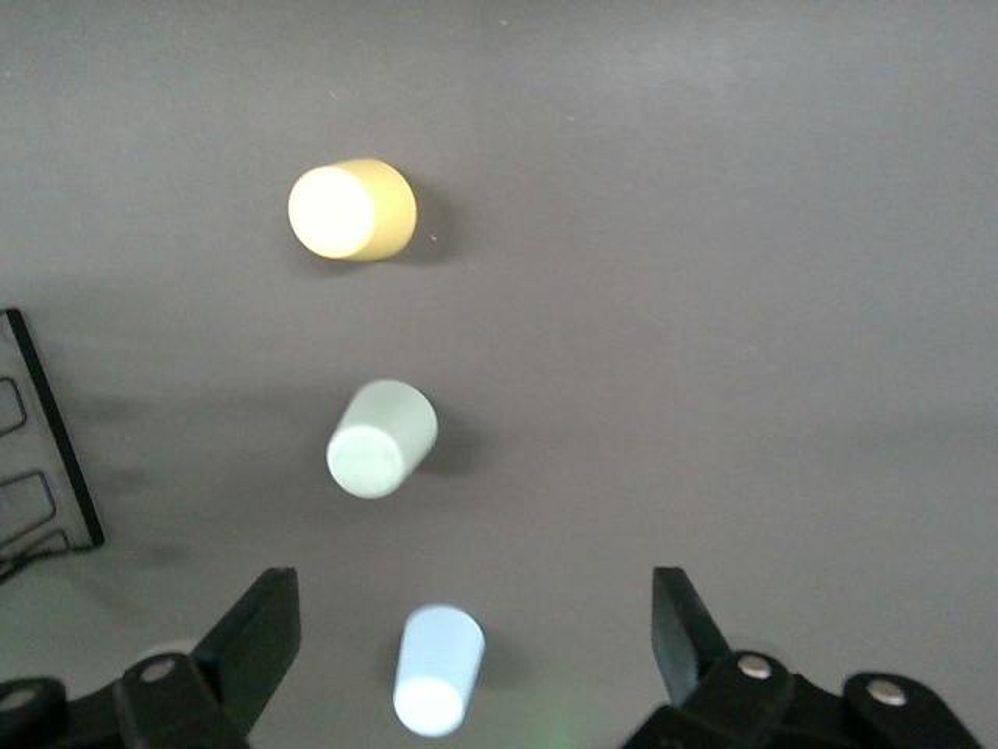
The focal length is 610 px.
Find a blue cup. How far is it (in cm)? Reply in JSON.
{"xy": [438, 673], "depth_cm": 49.5}
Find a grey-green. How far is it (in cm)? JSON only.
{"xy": [378, 442], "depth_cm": 42.0}
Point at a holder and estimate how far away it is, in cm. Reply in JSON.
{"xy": [39, 439], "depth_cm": 53.2}
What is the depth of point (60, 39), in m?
0.44
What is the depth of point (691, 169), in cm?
44.3
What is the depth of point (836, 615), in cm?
54.6
